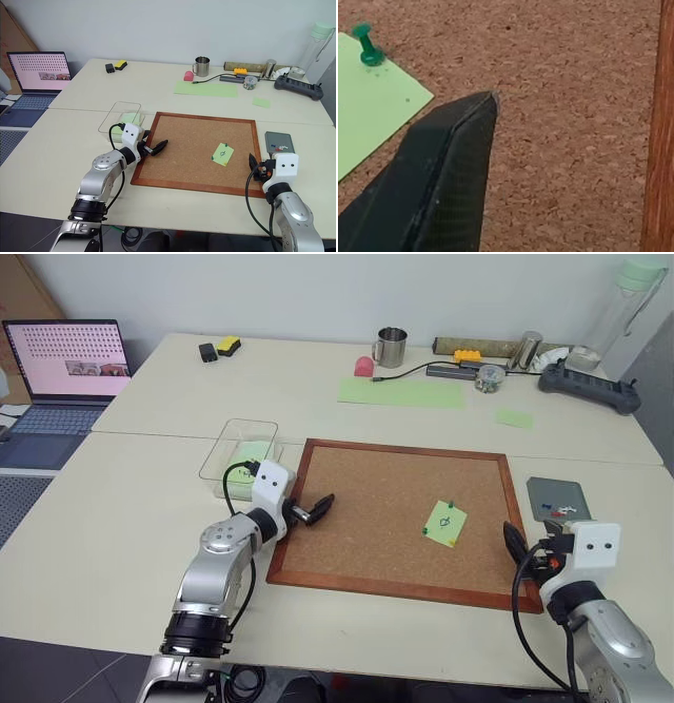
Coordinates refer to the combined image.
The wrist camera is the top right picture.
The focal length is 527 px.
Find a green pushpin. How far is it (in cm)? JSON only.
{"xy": [365, 43], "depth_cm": 17.7}
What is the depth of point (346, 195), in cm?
14.5
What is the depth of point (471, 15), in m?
0.200
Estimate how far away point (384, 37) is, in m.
0.191
